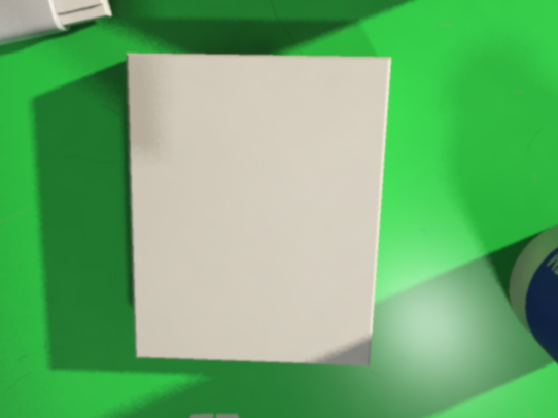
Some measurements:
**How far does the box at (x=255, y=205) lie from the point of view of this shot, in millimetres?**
Looks like 195 mm.

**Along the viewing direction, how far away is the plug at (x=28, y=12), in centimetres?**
Around 19.0 cm.

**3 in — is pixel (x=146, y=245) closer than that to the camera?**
No

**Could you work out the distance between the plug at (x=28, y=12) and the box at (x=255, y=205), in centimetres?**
My estimate is 9.2 cm.

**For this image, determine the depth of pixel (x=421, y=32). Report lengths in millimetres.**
Maybe 207 mm.

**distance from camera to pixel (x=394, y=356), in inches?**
I'd say 9.2 in.

